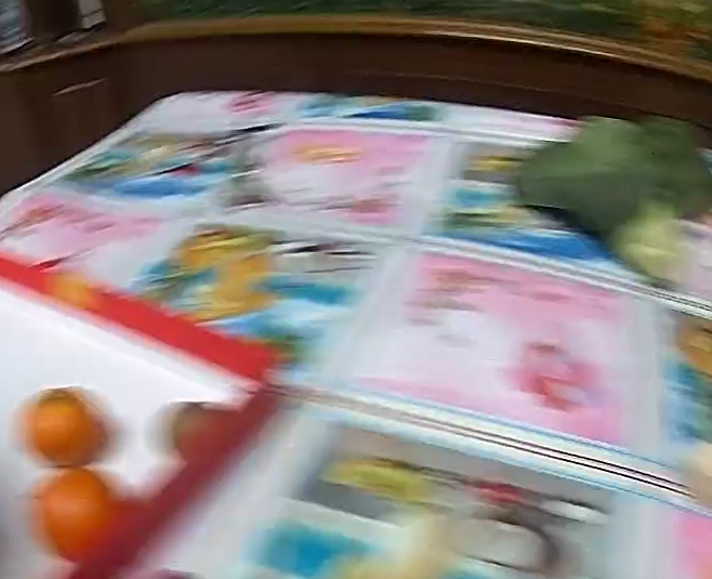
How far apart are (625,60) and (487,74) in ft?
0.829

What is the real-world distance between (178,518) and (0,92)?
1376 mm

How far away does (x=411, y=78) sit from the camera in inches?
46.58

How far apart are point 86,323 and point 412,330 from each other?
155 millimetres

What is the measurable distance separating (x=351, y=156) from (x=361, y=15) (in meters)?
0.810

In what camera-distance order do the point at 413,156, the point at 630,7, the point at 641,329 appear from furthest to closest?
the point at 630,7
the point at 413,156
the point at 641,329

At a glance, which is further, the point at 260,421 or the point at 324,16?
the point at 324,16

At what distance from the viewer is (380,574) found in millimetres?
198

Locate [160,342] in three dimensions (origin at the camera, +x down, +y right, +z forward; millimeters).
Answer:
(22, -84, 279)

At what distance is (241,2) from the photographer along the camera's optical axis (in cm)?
124.6

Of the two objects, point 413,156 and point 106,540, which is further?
point 413,156

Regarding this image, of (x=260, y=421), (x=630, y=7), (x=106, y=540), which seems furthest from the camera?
(x=630, y=7)

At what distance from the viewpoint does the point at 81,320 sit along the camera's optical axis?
0.989ft

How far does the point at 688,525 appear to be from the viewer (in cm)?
21.5

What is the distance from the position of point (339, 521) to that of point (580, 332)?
16.2cm

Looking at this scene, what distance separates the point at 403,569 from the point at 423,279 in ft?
0.580

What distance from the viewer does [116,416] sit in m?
0.250

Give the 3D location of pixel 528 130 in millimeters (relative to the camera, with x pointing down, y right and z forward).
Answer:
(-123, 136, 490)

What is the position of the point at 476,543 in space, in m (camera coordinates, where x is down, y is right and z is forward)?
(0.081, 0.043, 0.209)

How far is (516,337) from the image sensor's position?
308 millimetres

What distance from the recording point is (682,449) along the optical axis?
0.247m

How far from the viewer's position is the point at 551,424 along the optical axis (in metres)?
0.258

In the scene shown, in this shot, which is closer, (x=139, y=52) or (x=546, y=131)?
(x=546, y=131)
